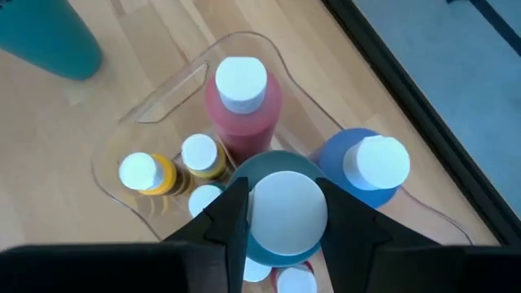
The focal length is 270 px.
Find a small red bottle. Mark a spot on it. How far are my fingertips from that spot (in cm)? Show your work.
Where the fingertips would meet: at (284, 190), depth ≈ 10.9 cm
Small red bottle: at (242, 88), depth ≈ 13.7 cm
Forward = object depth − fingertip depth = 13.7 − 10.9 = 2.8 cm
Right of the fingertips ≈ -1.9 cm
Down from the fingertips ≈ -4.8 cm
Total distance = √(forward² + right² + down²) = √(2.8² + (-1.9)² + (-4.8)²) = 5.9 cm
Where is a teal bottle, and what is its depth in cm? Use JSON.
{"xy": [45, 35], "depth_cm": 23.5}
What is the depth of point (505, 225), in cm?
27.3
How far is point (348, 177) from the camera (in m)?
0.14
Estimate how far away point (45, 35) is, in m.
0.23
